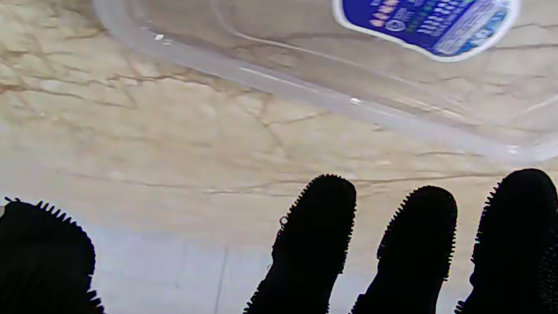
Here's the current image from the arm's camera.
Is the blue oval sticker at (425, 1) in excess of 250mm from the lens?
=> No
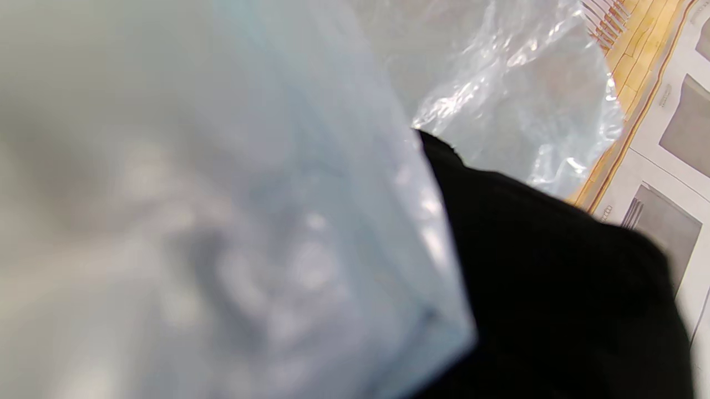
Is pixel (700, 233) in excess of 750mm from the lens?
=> No
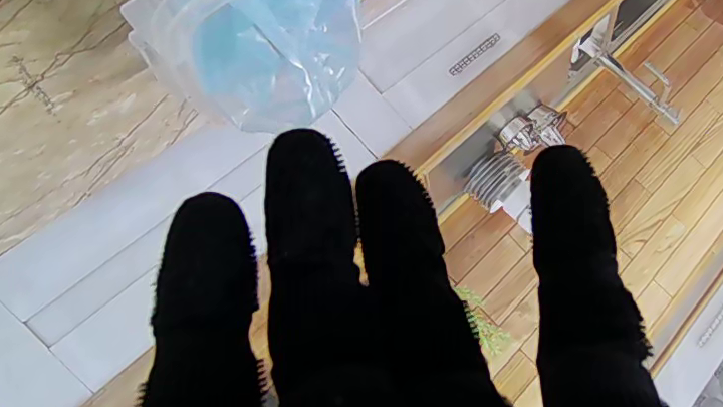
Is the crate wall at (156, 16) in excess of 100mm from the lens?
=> Yes
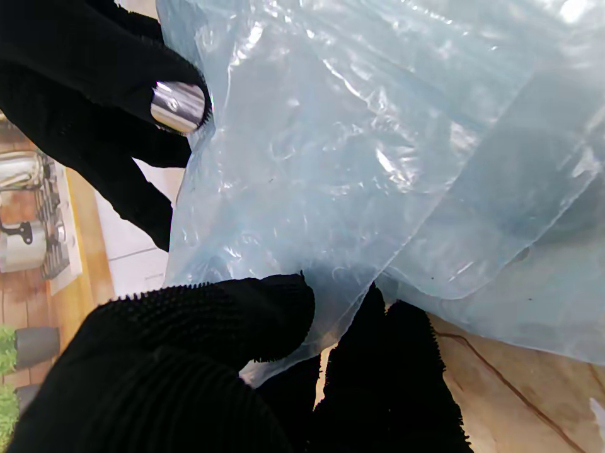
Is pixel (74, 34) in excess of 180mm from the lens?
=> No
